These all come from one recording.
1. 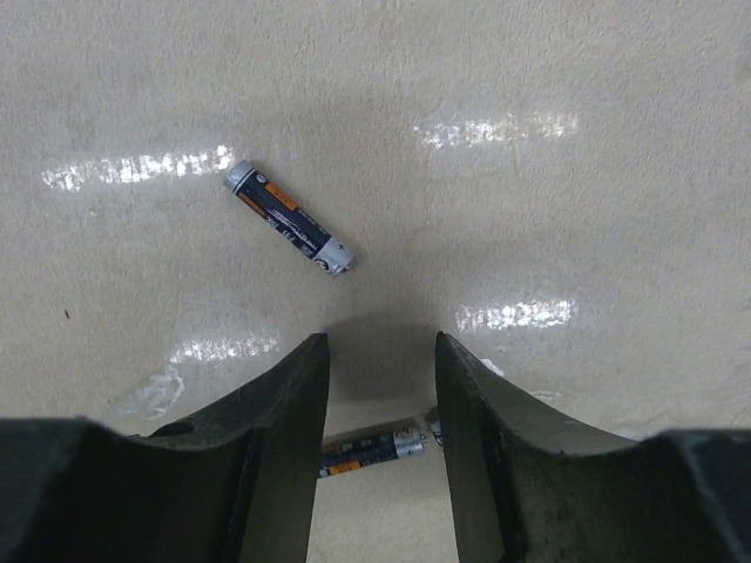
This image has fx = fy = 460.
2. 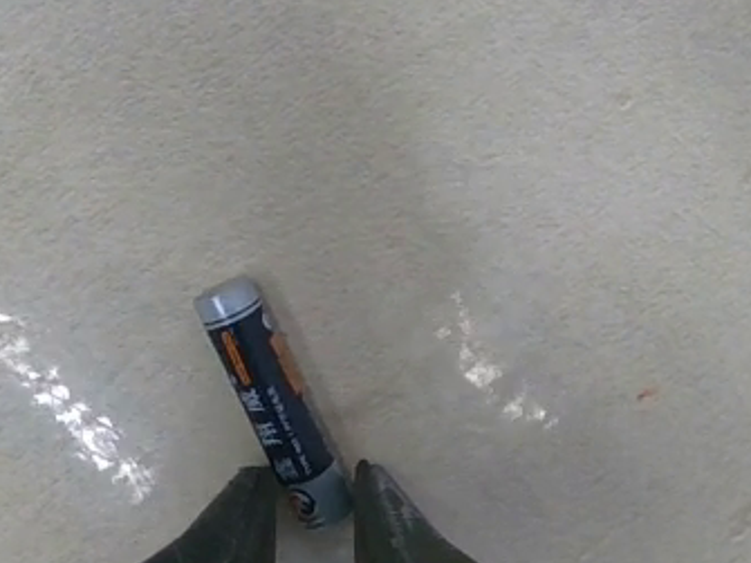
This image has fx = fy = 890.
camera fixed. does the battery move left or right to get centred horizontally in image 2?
right
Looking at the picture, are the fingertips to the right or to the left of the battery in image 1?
right
